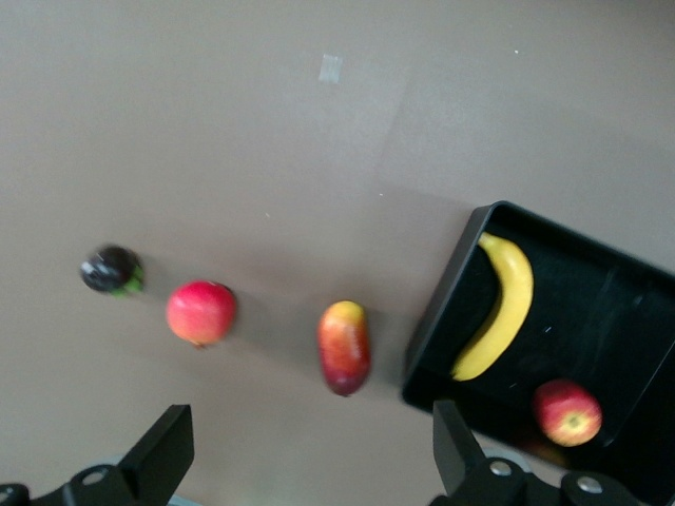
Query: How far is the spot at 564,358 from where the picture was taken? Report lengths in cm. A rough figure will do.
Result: 53cm, roughly.
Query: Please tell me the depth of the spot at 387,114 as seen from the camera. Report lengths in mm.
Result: That's 491mm.
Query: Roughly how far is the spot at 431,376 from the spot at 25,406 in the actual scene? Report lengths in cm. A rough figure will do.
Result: 60cm
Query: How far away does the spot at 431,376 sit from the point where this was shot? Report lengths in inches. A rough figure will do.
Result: The spot at 431,376 sits about 21in away.
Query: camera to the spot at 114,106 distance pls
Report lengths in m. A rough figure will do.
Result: The depth is 0.52m.
